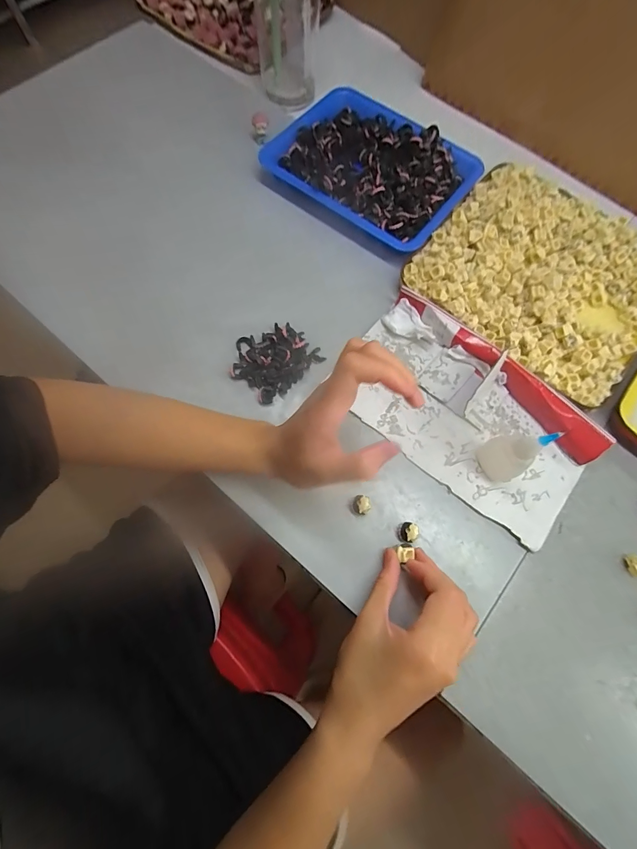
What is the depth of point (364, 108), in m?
0.413
